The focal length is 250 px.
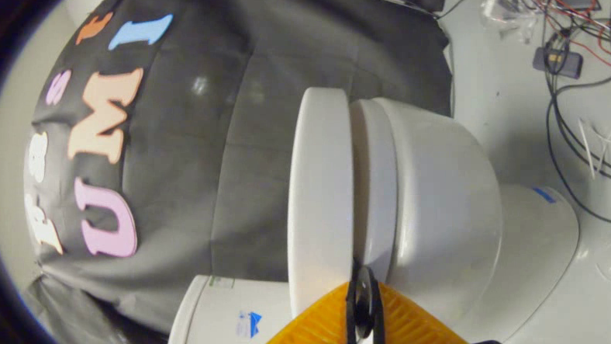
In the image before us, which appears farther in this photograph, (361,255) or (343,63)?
(343,63)

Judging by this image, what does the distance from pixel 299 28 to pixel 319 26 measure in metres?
0.062

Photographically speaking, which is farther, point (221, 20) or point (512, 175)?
point (221, 20)

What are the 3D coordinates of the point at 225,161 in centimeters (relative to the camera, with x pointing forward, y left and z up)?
(71.8, 23.6, 3.5)

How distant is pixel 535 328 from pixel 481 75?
2.189ft

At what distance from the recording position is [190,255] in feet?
2.374

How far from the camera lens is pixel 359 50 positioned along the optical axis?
0.681m

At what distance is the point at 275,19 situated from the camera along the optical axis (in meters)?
0.709

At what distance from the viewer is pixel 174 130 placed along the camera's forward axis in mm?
706

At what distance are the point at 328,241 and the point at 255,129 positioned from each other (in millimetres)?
630

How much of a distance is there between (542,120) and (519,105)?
83 millimetres

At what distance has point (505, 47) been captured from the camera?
15.32 inches

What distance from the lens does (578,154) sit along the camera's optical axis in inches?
8.56

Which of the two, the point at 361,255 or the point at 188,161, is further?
the point at 188,161

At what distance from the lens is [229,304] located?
0.418m

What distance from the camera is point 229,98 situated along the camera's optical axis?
0.716 meters

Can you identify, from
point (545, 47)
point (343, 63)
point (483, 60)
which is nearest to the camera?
point (545, 47)

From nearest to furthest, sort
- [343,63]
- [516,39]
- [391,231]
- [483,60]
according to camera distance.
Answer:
[391,231] → [516,39] → [483,60] → [343,63]

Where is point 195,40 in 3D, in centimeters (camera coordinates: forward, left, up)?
(69.9, 40.9, 50.4)

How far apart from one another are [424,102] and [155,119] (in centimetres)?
82.9

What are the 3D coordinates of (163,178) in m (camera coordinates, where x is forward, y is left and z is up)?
(0.711, 0.453, -0.016)

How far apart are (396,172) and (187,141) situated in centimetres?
71.3

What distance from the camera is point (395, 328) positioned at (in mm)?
83
